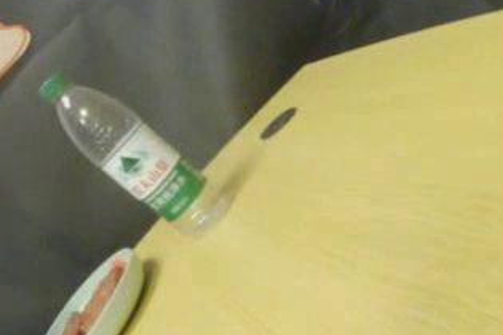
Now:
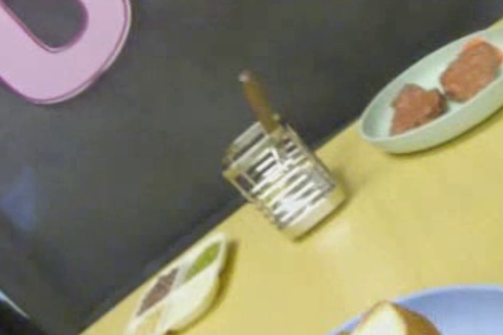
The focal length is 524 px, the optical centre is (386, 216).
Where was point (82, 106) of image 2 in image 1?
out of view
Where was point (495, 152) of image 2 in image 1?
out of view
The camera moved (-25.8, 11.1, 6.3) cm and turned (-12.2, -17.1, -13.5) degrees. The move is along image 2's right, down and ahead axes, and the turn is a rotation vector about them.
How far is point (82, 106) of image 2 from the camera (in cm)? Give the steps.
Match in image 1: out of view, so can't triangulate
Depth by eye ≈ 76.1 cm
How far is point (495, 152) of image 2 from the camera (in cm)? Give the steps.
Match in image 1: out of view, so can't triangulate
Depth by eye ≈ 43.0 cm
